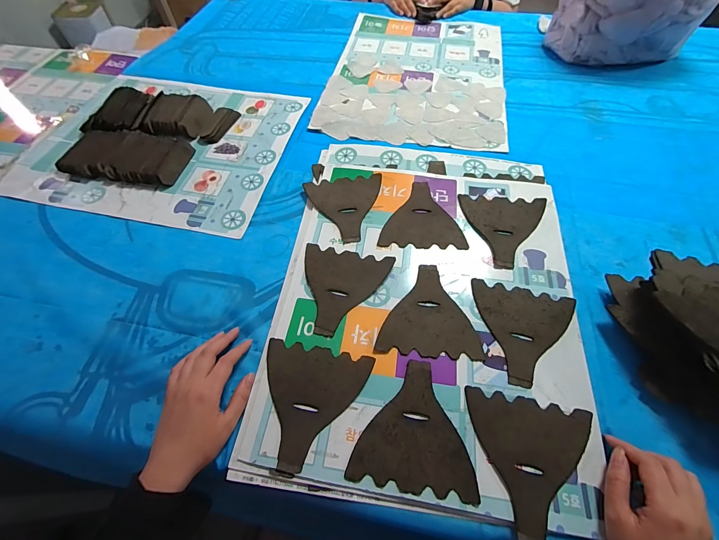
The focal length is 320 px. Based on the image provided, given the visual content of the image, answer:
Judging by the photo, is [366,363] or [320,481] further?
[366,363]

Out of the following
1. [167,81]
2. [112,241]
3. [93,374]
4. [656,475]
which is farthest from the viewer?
[167,81]

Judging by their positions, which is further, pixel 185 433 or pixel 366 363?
pixel 366 363

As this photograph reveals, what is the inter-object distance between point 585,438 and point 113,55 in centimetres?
116.9

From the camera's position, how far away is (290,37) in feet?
2.770

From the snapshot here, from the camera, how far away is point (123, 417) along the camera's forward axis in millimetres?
373

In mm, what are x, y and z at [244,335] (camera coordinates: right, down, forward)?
(-151, 86, 424)

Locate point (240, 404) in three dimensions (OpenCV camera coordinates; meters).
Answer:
(-0.135, 0.152, 0.366)

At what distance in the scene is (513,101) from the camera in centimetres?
68.5

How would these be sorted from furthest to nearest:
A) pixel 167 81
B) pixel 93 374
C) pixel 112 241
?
1. pixel 167 81
2. pixel 112 241
3. pixel 93 374

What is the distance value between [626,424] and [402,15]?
103.7 cm

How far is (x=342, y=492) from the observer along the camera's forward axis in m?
0.331

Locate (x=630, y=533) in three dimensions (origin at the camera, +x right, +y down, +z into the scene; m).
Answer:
(0.245, 0.238, 0.292)

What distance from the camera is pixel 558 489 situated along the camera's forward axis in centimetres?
33.0

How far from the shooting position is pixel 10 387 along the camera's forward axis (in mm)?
387

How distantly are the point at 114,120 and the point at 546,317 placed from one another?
80.4 cm

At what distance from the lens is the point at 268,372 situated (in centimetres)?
38.9

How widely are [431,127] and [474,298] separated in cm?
36.9

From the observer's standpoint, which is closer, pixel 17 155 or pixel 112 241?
pixel 112 241

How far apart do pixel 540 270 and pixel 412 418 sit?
27.6 cm

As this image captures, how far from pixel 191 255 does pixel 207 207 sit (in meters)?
0.093

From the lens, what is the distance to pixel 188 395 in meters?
0.345

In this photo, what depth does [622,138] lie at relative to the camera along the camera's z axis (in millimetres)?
607
